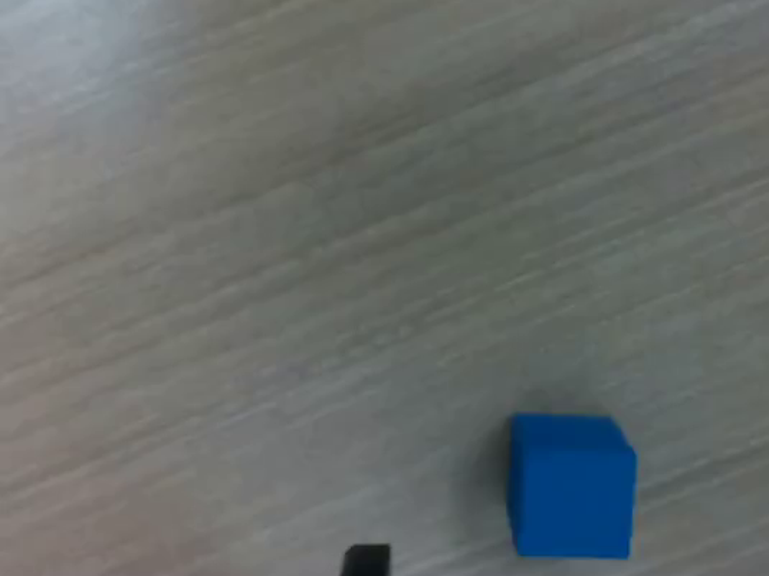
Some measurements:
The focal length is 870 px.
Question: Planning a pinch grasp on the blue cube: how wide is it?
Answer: It's about 3.0 cm across.

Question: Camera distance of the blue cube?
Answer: It's 19.5 cm away.

